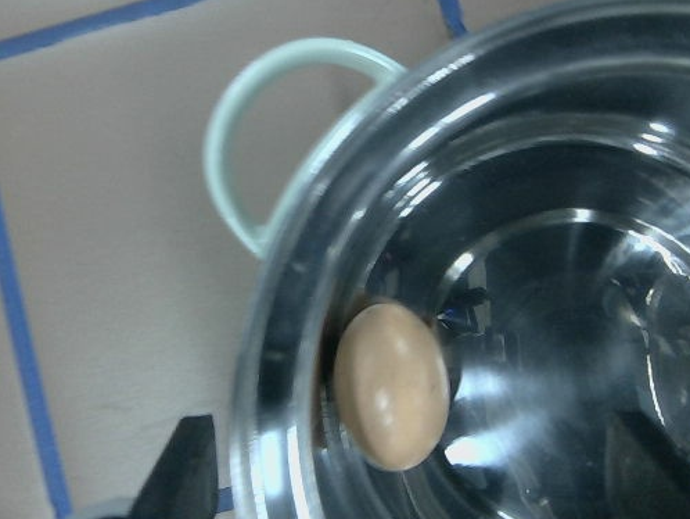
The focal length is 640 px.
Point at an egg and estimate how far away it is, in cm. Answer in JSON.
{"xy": [388, 376], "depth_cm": 23.0}
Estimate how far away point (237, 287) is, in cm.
32.0
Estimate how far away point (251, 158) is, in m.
0.326
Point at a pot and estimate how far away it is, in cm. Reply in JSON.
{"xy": [570, 189], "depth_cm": 26.8}
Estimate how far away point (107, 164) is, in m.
0.329
